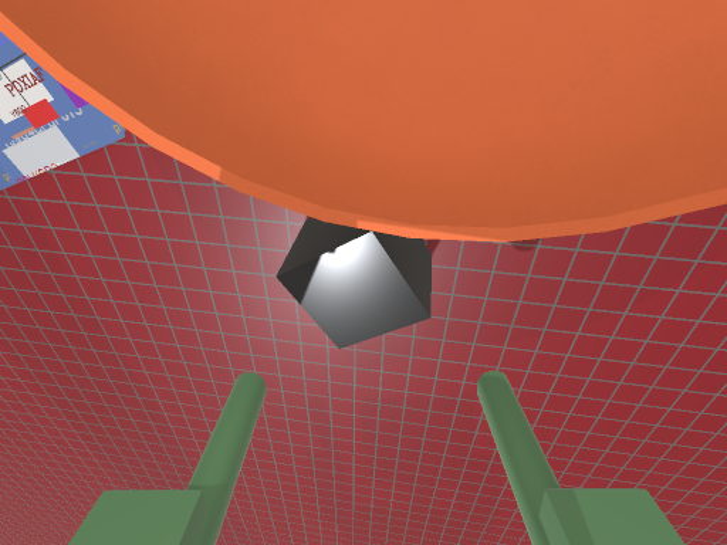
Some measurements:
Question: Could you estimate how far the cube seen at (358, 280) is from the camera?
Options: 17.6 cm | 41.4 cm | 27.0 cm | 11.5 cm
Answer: 11.5 cm

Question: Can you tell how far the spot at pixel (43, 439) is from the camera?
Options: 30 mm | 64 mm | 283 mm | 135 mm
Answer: 283 mm

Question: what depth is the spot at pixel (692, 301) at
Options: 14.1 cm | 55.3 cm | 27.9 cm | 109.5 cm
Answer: 14.1 cm

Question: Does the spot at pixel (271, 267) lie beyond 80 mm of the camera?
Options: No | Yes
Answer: Yes

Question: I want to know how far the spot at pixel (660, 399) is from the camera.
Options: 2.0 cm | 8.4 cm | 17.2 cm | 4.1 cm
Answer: 17.2 cm

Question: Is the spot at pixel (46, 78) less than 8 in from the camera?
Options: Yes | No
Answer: Yes

